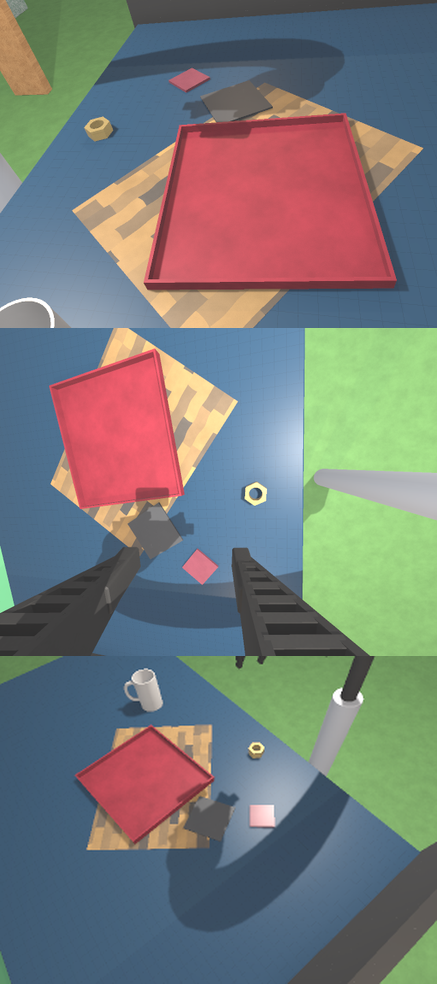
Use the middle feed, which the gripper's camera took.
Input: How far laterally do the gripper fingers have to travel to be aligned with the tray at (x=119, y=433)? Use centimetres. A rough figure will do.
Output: left: 20cm
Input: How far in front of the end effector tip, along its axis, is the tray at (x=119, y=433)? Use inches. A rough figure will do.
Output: roughly 13in
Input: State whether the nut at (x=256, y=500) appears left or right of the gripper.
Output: right
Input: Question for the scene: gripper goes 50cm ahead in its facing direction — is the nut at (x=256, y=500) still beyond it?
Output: nope
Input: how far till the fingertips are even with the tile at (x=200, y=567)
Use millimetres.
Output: roughly 255mm
